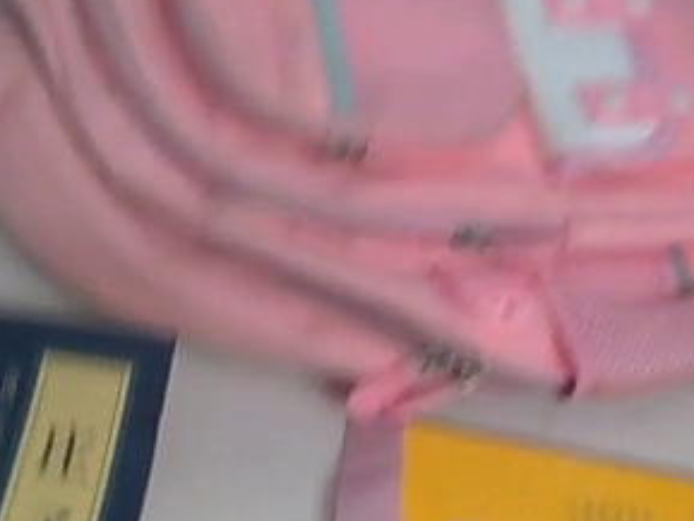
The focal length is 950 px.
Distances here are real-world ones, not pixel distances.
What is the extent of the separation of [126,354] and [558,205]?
0.620 feet

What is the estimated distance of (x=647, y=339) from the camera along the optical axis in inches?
15.21

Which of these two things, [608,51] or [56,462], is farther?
[608,51]

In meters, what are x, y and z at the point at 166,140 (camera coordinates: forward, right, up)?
(0.348, -0.064, 0.042)

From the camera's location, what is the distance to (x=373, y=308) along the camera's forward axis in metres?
0.361

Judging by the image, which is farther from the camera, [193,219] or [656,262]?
[656,262]

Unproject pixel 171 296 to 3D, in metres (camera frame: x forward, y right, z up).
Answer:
(0.350, -0.064, -0.014)

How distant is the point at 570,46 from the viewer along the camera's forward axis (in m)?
0.435

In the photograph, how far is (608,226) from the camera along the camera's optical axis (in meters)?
0.408

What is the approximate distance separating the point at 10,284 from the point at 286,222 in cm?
10.6

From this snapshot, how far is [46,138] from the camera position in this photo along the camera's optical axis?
34.0cm

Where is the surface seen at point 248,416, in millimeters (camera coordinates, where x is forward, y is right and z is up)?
(362, -38, -61)

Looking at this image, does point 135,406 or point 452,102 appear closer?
point 135,406

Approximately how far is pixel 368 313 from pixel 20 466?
13.6 centimetres

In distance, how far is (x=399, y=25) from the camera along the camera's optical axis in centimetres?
39.5

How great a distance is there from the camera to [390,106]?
0.374m

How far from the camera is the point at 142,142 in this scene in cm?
34.3

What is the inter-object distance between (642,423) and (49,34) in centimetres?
29.4

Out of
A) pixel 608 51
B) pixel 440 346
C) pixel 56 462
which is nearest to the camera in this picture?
pixel 56 462

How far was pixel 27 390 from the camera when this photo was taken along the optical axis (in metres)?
0.317

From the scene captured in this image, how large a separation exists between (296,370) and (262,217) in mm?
66

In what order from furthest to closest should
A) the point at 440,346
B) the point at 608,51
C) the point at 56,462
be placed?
the point at 608,51
the point at 440,346
the point at 56,462

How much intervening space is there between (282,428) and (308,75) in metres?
0.134
